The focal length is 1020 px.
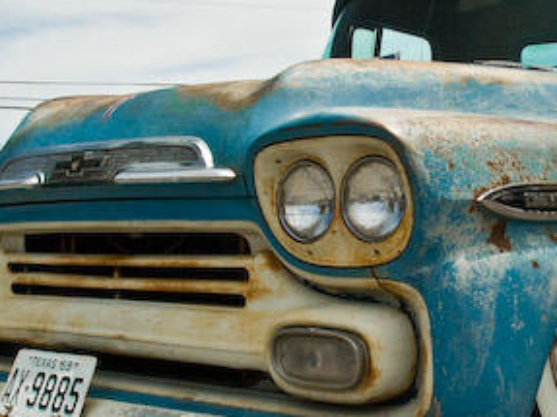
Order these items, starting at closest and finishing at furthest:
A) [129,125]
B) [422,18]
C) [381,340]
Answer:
[381,340], [129,125], [422,18]

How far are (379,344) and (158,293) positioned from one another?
2.32 feet

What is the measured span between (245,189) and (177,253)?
32 cm

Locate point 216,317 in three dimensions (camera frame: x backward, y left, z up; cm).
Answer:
(-242, 14, -25)

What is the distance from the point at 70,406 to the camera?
258cm

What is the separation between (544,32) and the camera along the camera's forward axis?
10.1 feet

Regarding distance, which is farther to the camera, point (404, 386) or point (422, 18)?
point (422, 18)

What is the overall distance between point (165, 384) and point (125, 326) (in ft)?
0.64

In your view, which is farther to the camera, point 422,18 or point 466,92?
point 422,18

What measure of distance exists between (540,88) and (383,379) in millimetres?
920

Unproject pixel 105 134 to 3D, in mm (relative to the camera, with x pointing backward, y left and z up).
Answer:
(-2737, 443, 193)

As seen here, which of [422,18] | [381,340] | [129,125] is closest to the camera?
[381,340]

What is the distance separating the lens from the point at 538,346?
222 cm

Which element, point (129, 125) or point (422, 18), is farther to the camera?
point (422, 18)

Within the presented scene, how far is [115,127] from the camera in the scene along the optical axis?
8.95 feet

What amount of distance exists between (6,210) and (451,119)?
138cm

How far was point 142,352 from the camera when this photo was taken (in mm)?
2587

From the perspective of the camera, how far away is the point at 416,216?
2.06m

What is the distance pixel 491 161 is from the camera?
2.19 m

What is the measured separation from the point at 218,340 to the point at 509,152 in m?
0.80

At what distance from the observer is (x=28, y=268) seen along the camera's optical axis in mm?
2987

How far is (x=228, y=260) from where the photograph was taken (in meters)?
2.40

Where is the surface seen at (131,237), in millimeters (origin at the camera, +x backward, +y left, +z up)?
(-2677, 370, -74)
